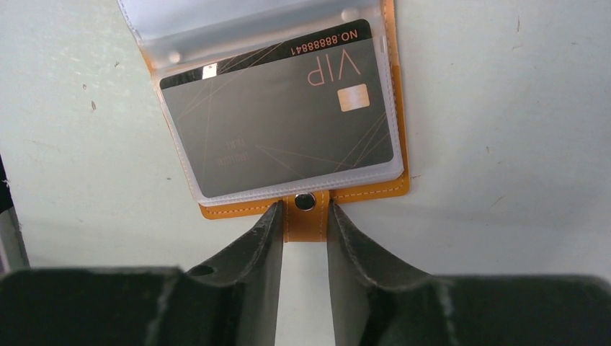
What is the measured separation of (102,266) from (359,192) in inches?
6.40

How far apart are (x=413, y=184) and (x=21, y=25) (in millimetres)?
187

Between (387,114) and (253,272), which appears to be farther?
(387,114)

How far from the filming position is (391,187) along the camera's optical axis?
0.463ft

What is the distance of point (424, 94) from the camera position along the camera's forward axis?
129 millimetres

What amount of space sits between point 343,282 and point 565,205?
4.90 inches

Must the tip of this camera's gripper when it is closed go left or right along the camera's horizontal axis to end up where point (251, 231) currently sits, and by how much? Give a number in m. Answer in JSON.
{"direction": "left", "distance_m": 0.017}

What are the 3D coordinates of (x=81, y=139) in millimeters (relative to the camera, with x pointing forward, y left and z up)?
(154, 113, 17)

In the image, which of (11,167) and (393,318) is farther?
(11,167)

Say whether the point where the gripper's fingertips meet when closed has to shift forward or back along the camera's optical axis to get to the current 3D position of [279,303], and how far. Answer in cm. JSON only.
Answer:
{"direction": "forward", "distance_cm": 3.6}

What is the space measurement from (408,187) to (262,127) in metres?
0.071

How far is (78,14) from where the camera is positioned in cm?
12.9

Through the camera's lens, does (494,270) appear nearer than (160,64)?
No

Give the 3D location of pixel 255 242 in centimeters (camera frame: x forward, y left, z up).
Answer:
(9.4, 1.6, -2.1)

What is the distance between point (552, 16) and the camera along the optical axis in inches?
4.44

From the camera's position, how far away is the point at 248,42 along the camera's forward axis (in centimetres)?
11.7

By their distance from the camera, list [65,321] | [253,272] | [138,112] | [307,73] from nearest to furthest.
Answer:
[65,321], [253,272], [307,73], [138,112]

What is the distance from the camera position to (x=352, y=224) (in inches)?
4.41

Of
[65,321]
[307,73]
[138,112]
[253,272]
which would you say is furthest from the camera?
[138,112]

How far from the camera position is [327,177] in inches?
5.19

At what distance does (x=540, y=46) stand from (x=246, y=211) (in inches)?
5.59

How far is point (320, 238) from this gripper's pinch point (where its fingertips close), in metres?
0.017

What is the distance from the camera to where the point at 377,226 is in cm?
15.7

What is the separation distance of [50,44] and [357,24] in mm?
134

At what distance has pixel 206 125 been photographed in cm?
12.7

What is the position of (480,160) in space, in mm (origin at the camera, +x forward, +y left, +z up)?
(137, -77, 6)

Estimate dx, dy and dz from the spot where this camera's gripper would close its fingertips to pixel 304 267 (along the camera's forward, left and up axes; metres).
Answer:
(0.023, 0.001, -0.036)
